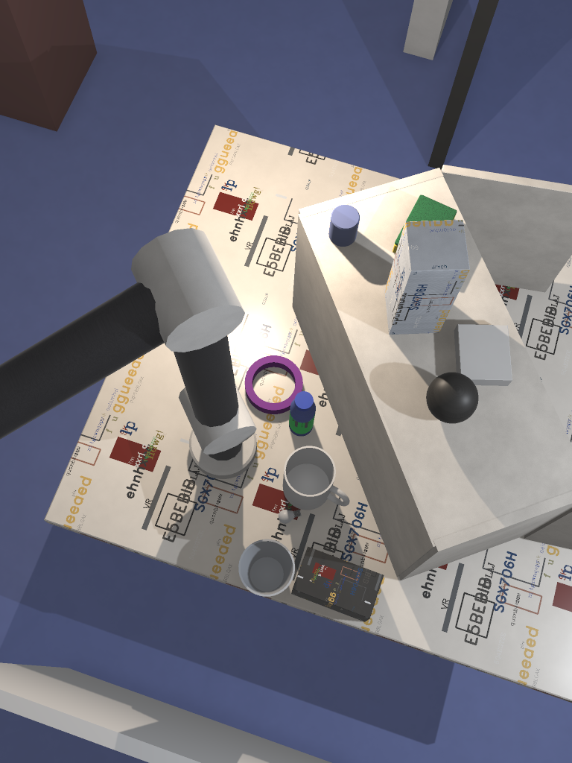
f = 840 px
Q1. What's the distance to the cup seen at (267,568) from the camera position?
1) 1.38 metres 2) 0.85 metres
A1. 1)

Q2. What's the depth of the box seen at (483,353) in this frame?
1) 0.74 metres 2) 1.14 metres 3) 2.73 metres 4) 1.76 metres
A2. 2)

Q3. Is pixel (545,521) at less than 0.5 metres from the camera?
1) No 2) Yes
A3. 1)

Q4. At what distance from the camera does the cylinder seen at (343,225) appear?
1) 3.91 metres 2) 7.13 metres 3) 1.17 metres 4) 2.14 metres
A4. 3)

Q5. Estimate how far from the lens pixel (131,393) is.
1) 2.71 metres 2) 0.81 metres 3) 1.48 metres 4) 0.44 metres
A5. 3)

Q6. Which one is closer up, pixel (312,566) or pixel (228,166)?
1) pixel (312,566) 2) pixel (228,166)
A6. 1)

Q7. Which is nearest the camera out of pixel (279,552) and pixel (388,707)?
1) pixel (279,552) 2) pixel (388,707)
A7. 1)

